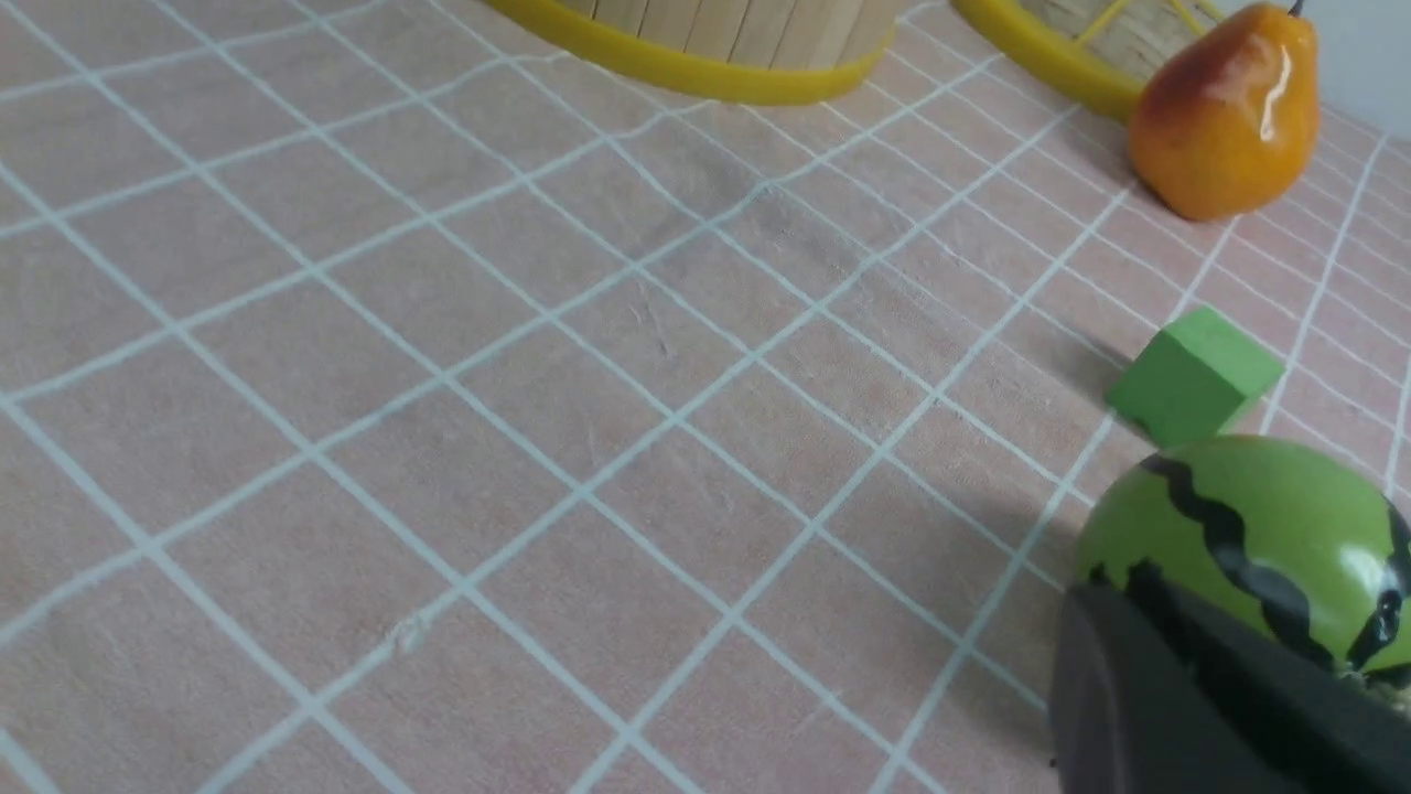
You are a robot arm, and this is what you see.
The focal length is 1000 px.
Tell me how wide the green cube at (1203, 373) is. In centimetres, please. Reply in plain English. About 3.5cm across.
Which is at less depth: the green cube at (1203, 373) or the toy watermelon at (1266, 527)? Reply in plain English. Pretty sure it's the toy watermelon.
